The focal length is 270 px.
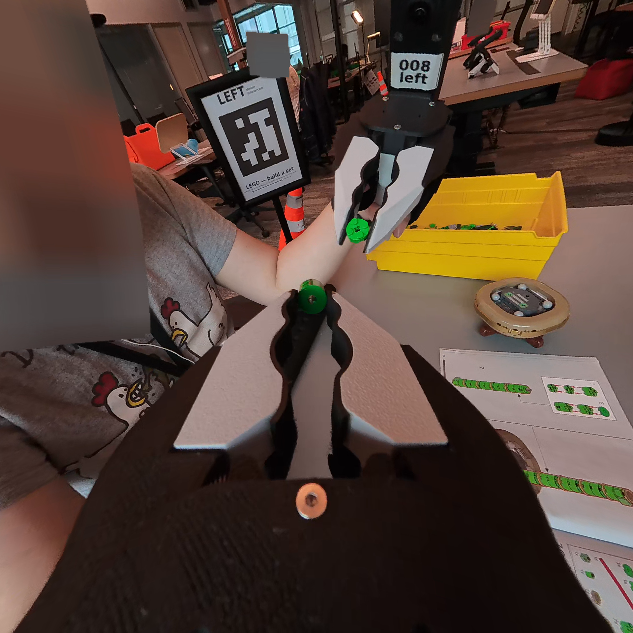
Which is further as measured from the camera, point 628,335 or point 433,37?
point 628,335

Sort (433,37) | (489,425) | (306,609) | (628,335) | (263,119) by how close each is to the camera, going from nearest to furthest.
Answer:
1. (306,609)
2. (489,425)
3. (433,37)
4. (628,335)
5. (263,119)

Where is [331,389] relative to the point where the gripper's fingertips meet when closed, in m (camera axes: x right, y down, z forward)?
(0.024, 0.118, 0.231)

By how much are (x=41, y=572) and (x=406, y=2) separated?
0.481 meters

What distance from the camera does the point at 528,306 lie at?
1.119 feet

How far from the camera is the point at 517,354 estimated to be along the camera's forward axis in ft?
1.169

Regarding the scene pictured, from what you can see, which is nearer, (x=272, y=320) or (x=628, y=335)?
(x=272, y=320)

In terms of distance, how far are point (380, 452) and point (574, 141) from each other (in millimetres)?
3627

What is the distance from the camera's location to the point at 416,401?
7.4 centimetres

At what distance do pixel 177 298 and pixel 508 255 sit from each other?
0.508m

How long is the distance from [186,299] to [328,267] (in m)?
0.224

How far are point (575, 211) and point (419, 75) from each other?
0.560m

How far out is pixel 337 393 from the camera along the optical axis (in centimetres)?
7.8

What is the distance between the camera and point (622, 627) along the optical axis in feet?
0.621

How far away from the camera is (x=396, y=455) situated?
0.063 m

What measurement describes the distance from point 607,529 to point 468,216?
0.542 meters

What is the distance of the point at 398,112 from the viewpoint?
224mm

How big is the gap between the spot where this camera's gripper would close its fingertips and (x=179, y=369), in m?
0.300

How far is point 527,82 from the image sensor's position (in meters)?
1.121

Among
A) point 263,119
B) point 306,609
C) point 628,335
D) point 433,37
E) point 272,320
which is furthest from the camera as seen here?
point 263,119

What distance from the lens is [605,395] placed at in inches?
11.69

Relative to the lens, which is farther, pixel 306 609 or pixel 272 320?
pixel 272 320

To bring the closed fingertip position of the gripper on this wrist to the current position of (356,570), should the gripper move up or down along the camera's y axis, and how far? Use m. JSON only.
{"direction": "down", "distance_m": 0.053}

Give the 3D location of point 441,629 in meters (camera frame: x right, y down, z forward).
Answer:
(0.017, 0.043, 0.037)

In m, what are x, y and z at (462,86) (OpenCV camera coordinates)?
(0.733, -1.155, 1.332)

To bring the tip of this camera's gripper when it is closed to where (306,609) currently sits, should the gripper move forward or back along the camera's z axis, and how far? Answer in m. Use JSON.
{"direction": "back", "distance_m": 0.115}

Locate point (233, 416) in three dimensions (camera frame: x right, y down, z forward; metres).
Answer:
(-0.022, 0.026, 0.070)
